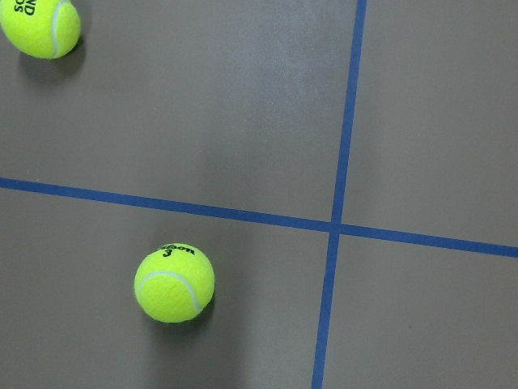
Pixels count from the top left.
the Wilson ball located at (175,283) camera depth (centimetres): 30.3
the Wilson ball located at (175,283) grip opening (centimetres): 6.8
